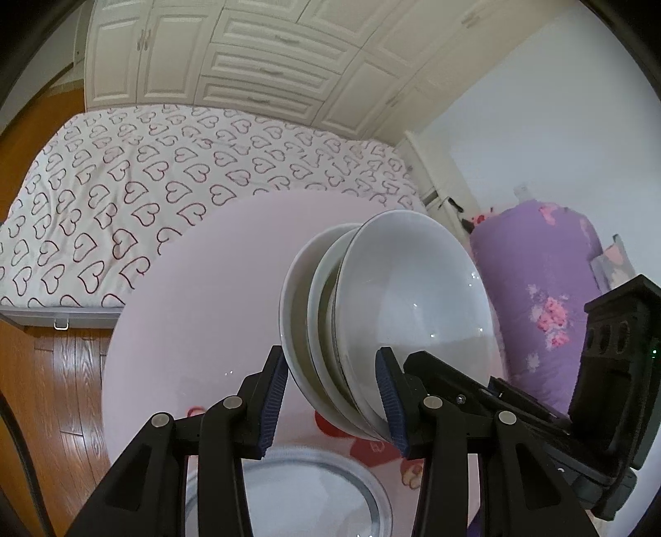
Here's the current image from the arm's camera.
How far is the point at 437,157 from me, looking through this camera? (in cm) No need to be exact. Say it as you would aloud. One hundred thirty-three centimetres
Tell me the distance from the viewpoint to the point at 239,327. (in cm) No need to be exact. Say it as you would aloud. Twenty-four centimetres
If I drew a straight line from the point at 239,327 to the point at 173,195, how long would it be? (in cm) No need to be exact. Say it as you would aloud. Sixty-eight centimetres
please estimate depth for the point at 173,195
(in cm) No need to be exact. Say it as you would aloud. Sixty-seven centimetres
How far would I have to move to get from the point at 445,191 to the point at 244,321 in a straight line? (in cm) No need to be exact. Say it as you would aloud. One hundred twenty-five centimetres
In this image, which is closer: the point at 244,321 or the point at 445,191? The point at 244,321
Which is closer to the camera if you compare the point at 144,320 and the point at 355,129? The point at 144,320
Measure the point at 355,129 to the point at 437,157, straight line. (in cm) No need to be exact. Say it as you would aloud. Sixty centimetres
